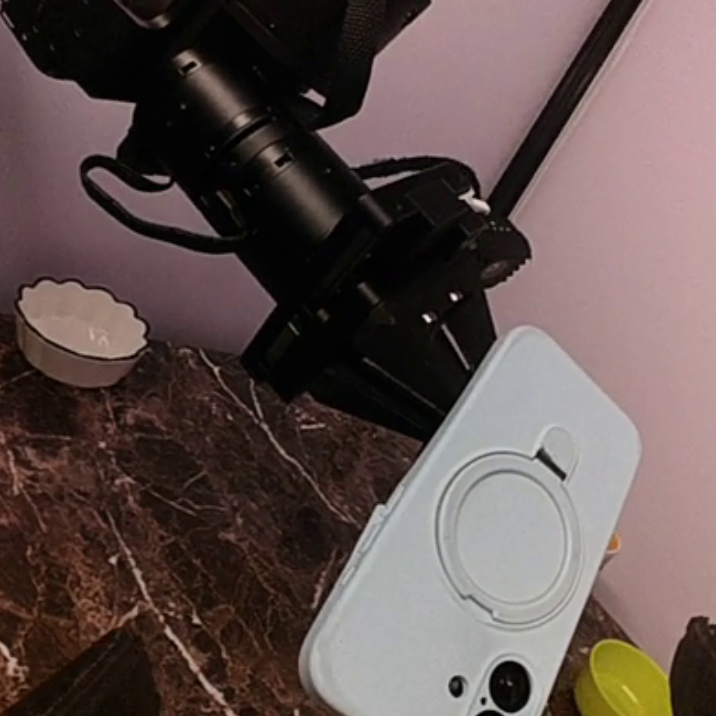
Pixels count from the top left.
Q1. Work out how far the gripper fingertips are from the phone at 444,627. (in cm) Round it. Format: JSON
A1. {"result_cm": 8}

